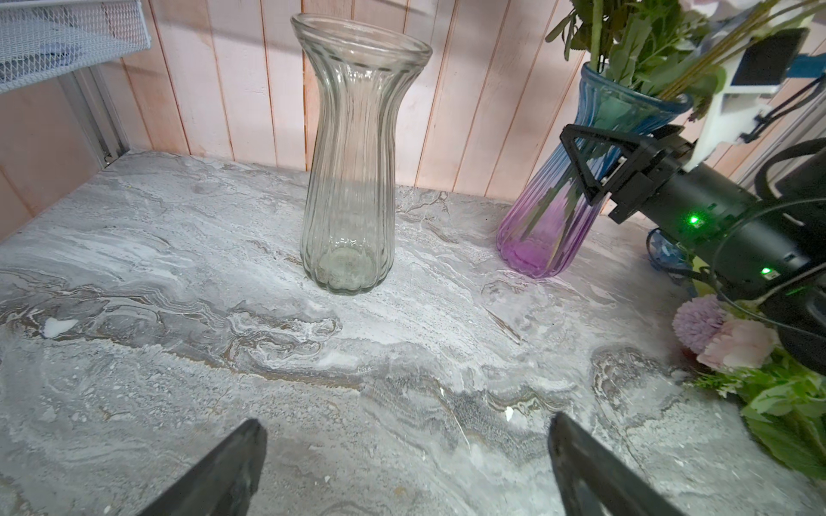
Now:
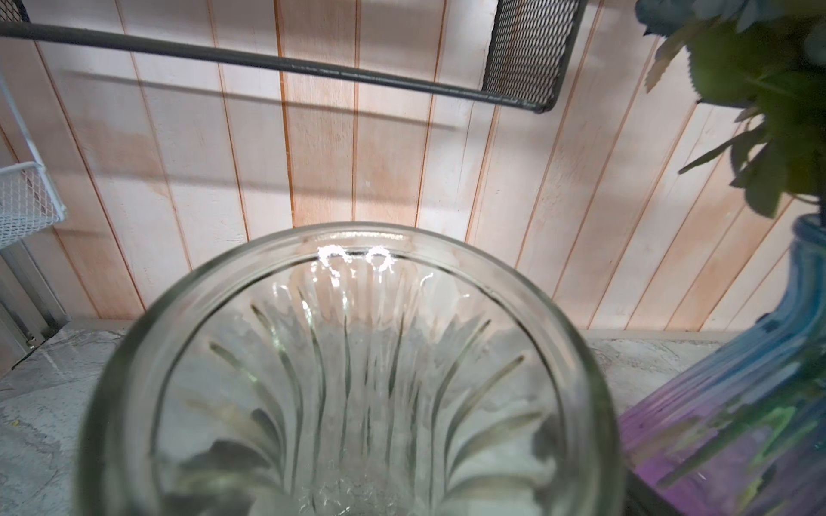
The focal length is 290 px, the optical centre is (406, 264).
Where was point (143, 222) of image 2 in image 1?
[192, 68]
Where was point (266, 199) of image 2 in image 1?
[285, 59]
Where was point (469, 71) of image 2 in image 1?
out of view
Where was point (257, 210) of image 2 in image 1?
[277, 67]
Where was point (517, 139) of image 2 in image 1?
[471, 30]
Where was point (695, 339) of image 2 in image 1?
hidden
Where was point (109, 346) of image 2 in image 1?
[171, 160]
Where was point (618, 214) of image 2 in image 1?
[542, 103]
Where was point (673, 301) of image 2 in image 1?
hidden
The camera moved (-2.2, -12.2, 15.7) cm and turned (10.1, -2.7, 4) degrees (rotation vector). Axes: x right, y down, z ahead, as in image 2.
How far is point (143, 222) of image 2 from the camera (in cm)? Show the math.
In image 1: (192, 68)
Lens distortion: small, but non-square pixels can throw off triangulation
Depth by eye ~ 30.3 cm
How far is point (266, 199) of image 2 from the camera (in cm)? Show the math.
In image 1: (285, 59)
Lens distortion: small, but non-square pixels can throw off triangulation
Depth by eye ~ 30.4 cm
